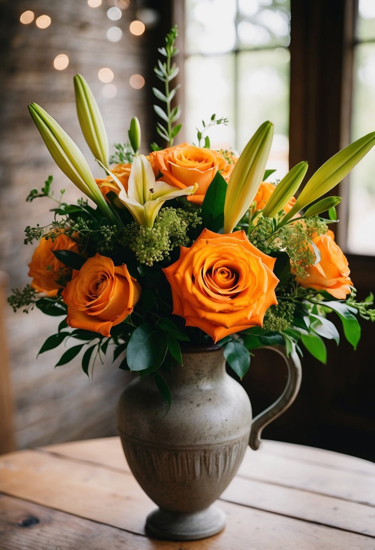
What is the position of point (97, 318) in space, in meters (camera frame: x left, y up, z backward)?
(0.12, -0.06, -0.80)

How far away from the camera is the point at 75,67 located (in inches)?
90.1

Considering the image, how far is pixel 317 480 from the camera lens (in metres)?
1.16

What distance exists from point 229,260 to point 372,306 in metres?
1.73

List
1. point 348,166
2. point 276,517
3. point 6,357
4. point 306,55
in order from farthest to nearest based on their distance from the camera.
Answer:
point 306,55, point 6,357, point 276,517, point 348,166

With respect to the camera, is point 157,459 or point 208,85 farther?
point 208,85

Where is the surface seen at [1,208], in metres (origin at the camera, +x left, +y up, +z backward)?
(0.64, 0.23, -2.03)

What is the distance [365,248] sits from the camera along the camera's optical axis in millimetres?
2354

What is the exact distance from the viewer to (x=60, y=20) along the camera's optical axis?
2.21m

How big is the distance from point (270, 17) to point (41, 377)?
1705 mm

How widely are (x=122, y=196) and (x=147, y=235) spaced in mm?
61

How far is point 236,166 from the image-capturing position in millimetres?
770

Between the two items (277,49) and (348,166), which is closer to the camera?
(348,166)

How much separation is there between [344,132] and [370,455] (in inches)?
50.9

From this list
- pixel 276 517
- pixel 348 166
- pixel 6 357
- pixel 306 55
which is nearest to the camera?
pixel 348 166

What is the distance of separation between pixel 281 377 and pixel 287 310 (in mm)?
1733

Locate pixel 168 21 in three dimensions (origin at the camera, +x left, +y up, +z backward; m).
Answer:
(0.08, 1.13, -2.62)

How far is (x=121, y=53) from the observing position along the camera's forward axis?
252cm

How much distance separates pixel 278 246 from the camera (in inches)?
34.0

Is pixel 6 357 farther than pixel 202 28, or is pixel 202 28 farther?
pixel 202 28

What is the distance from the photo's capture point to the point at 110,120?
8.14 ft

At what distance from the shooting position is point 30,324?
2158 millimetres

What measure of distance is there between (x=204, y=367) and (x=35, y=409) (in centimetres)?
151
